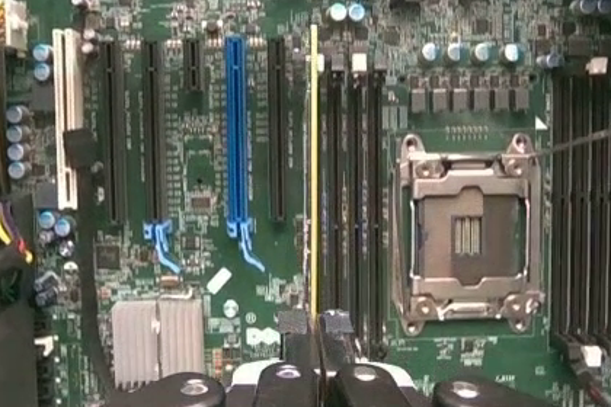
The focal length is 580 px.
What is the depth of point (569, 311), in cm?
29.4
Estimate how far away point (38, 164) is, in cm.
28.8
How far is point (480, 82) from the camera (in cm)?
28.9
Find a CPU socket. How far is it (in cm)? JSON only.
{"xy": [466, 214], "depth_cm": 28.9}
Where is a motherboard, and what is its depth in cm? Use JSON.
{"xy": [397, 192], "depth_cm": 28.4}
